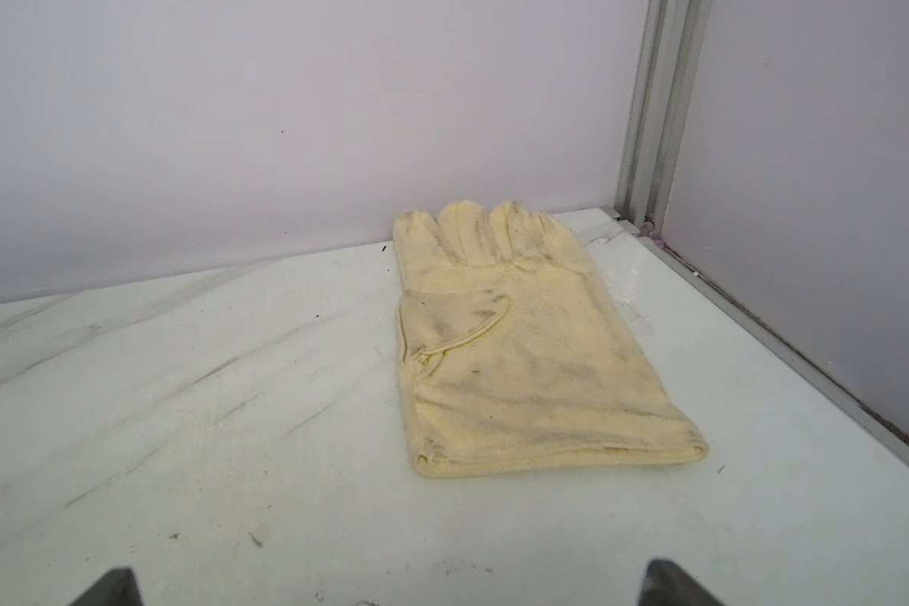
**Question:** Find: distance between gripper tips and the cream glove at [528, 382]. Measure in mm. Reply in plain English.
**Answer:** About 194 mm.

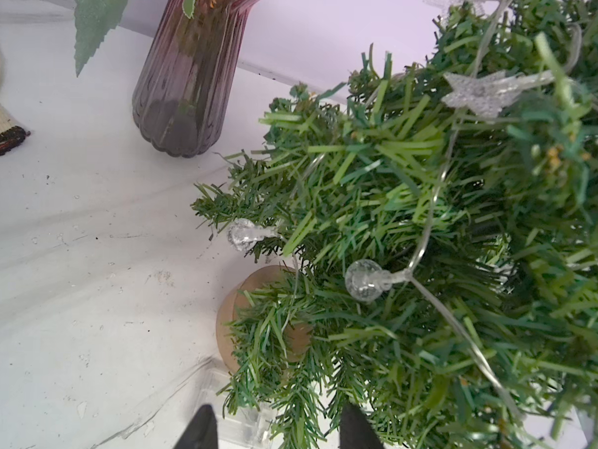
**Question:** Find: distance between gripper tips and the vase at [185, 83]. Measure in mm. Reply in plain English.
**Answer:** About 300 mm.

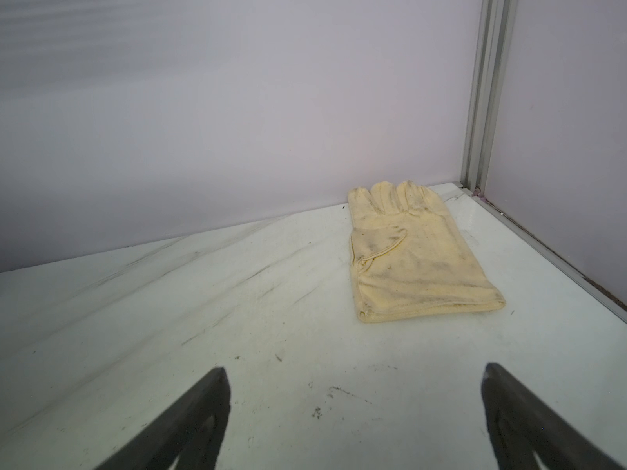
**Question:** Find: distance between gripper tips and the glove at [417, 273]. Measure in mm. Reply in plain English.
**Answer:** About 191 mm.

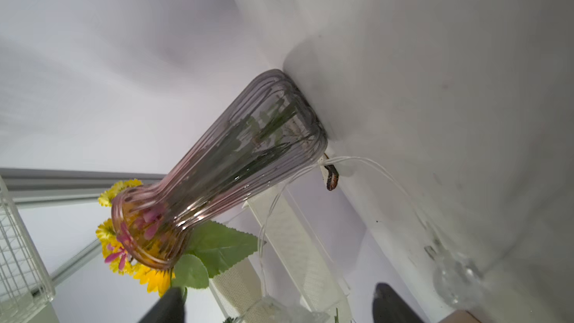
**Question:** Find: distance between gripper tips and the vase at [266, 137]. Measure in mm. Reply in plain English.
**Answer:** About 165 mm.

